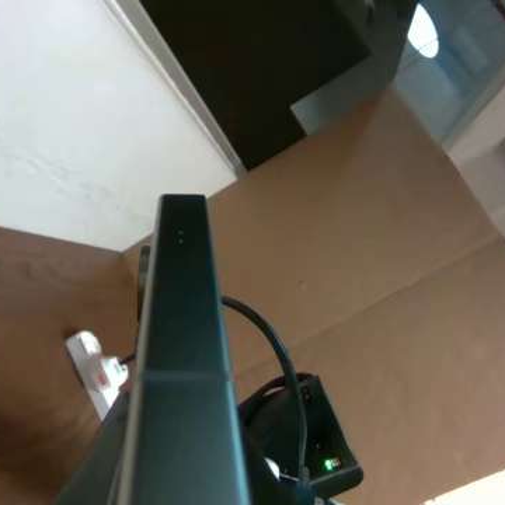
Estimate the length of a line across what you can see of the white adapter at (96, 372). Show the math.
Actual size ≈ 6.9 cm
Opposite edges: (81, 380), (118, 362)
Size in pixels = √((118 - 81)² + (380 - 362)²) = 41 px
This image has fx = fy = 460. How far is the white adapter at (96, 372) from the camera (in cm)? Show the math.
Distance from the camera = focal length × actual size / size in pixels = 460 × 6.9 / 41 = 77.4 cm
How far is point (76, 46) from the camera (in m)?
0.472
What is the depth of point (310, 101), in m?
1.143
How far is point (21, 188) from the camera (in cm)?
67.5
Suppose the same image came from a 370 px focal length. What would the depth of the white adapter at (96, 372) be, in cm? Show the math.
Distance from the camera = focal length × actual size / size in pixels = 370 × 6.9 / 41 = 62.3 cm
